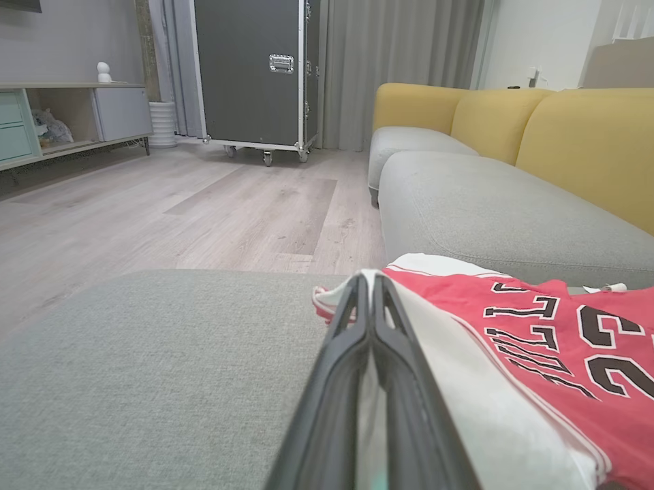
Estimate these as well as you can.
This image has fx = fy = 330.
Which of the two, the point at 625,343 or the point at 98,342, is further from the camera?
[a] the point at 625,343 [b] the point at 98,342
b
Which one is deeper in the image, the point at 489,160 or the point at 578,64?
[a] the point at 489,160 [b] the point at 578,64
b
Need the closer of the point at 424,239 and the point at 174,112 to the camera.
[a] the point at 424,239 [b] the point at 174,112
a
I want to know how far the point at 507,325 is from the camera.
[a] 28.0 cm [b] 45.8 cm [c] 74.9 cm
a
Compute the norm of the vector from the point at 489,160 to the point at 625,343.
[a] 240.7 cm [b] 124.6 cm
b
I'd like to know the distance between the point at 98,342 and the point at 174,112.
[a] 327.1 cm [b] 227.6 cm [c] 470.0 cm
a
